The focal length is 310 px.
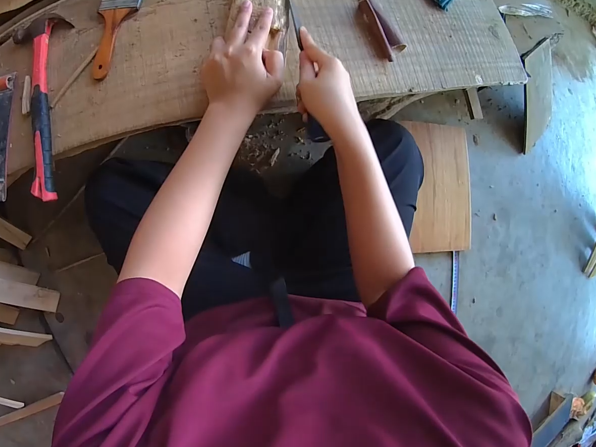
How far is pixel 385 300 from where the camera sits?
1.139 feet

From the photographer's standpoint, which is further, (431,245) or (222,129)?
(431,245)

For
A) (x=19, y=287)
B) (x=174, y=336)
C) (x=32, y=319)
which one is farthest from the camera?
(x=32, y=319)

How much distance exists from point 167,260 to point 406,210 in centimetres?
38.5

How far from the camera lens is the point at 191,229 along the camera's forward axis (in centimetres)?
32.6

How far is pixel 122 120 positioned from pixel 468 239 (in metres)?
0.84

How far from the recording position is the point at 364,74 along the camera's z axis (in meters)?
0.41

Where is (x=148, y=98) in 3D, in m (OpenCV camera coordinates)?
(-0.200, -0.174, 0.366)

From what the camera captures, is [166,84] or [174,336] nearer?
[174,336]

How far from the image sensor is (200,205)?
32.9 centimetres

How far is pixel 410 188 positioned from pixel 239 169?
0.37 meters

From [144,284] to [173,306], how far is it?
0.04 meters

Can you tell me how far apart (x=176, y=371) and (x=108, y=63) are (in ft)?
1.37

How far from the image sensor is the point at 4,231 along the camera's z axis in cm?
52.6

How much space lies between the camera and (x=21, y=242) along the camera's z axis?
0.58 meters

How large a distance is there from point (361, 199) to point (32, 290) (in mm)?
775

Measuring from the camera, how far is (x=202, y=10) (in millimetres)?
363

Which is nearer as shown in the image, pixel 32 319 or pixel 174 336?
pixel 174 336

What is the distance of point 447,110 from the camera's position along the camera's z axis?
773mm

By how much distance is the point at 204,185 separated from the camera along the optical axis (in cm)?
32.6

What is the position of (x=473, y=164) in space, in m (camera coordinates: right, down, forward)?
(0.517, -0.165, 0.788)

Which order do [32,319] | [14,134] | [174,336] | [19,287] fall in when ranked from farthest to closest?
[32,319] > [19,287] > [14,134] > [174,336]

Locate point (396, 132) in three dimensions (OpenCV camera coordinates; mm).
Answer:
(174, -155, 505)
